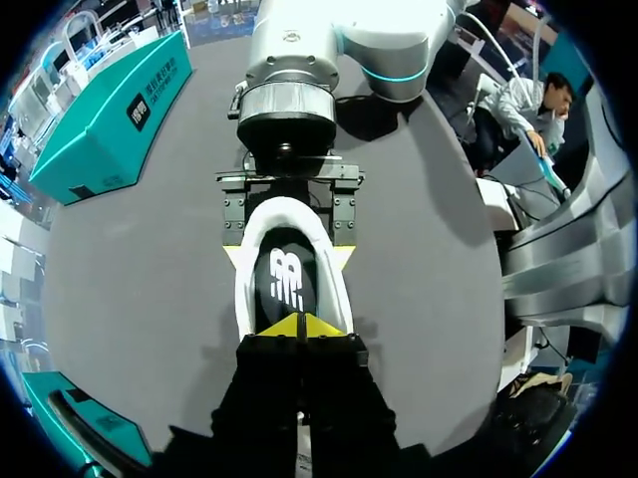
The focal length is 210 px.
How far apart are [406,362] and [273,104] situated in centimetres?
29.1

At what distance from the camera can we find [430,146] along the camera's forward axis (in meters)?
0.317

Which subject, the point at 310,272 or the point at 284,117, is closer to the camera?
the point at 284,117

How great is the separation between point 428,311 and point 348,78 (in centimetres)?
47.3

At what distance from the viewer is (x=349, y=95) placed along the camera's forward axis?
0.341 metres

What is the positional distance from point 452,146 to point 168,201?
1.671 ft

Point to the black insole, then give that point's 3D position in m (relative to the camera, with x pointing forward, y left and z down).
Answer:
(287, 261), at (0.194, 0.021, 0.022)

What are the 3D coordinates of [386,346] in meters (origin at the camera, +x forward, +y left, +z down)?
(0.214, -0.090, 0.129)

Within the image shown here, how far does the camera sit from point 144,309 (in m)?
0.201

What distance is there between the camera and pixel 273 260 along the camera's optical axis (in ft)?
0.632

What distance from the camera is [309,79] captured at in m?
0.150

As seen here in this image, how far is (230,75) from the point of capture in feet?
1.147

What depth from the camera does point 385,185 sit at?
279mm

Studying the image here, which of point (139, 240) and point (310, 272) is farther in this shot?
point (139, 240)

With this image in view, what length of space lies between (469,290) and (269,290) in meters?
0.280

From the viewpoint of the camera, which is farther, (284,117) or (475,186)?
(475,186)

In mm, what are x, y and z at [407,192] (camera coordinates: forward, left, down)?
(279, -141, -65)

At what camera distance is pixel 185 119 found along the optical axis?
0.299 meters

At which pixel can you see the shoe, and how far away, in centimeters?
[329, 270], 14.5 centimeters
